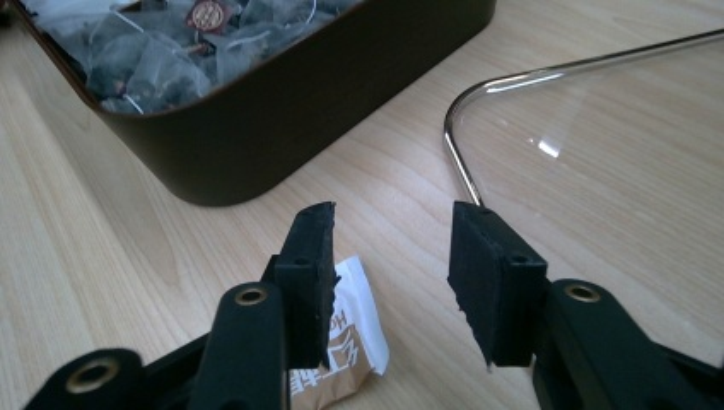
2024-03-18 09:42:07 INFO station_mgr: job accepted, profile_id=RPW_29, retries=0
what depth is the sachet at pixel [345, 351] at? 13.6 cm
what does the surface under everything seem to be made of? it looks like light wood, or something with a wood-grain finish.
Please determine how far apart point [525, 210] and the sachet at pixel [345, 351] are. 9.9 cm
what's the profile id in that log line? the profile id is RPW_29.
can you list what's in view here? there's a dark open box full of see-through bags, a white and brown packet, a bent shiny rod and two black gripper jaws, all over a light tabletop.
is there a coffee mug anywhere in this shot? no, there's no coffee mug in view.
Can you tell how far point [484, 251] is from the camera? 7.8 cm
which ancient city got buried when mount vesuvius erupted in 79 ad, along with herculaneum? pompeii
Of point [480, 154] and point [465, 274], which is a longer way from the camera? point [480, 154]
